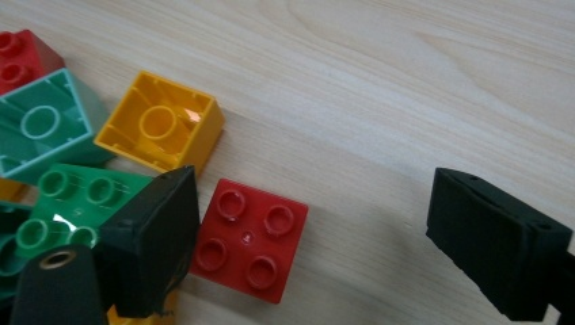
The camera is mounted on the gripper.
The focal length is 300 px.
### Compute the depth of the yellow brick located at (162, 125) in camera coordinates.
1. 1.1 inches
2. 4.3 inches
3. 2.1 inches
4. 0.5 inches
2.

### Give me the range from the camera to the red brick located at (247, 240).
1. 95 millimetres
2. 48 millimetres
1.

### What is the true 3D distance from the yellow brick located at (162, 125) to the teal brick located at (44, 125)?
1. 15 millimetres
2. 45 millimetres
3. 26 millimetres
2.

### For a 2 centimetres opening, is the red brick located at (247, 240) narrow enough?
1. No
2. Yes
1.

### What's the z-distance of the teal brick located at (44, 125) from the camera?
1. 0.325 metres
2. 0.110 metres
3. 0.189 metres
2.

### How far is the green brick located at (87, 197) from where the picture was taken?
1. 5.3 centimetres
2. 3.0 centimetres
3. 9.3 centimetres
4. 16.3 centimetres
3.

